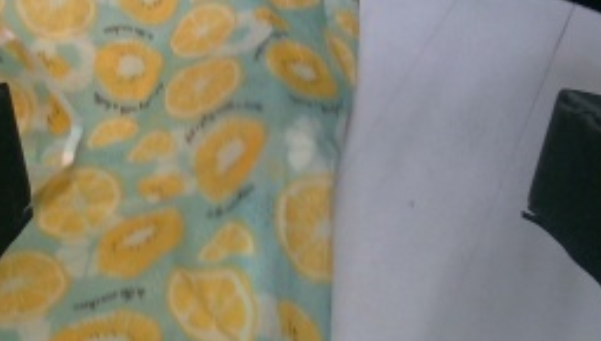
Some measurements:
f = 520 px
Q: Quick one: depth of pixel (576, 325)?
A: ~31.2 centimetres.
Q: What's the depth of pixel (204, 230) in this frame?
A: ~24.6 centimetres.
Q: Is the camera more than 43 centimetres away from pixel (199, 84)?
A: No.
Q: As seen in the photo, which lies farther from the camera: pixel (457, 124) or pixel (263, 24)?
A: Pixel (457, 124).
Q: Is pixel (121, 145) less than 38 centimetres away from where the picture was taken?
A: Yes.
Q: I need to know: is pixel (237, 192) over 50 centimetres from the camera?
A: No.
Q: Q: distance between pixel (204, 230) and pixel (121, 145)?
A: ~9.7 centimetres.
